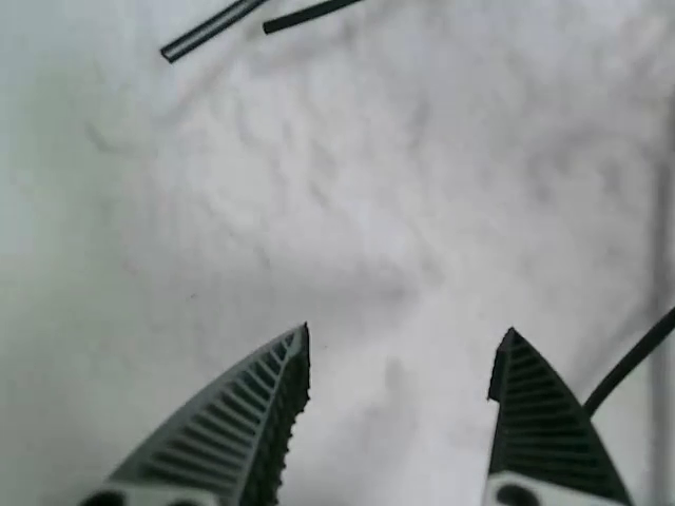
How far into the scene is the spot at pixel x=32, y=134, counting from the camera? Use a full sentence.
The depth of the spot at pixel x=32, y=134 is 17.3 centimetres.
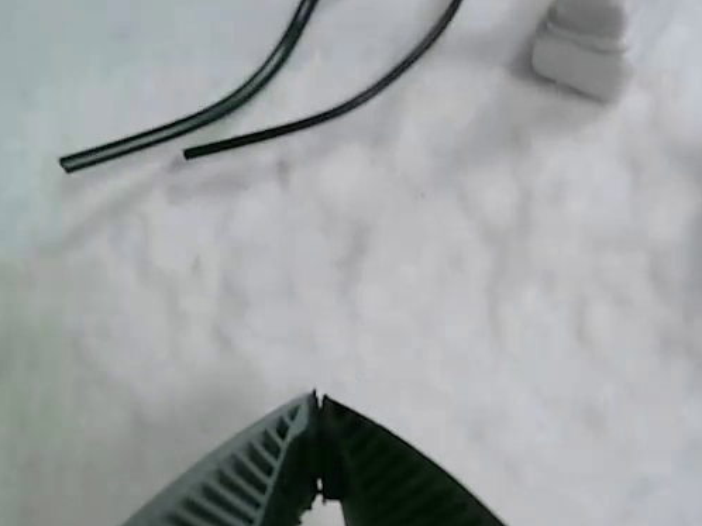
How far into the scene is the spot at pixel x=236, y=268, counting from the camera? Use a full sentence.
The depth of the spot at pixel x=236, y=268 is 17.5 centimetres.
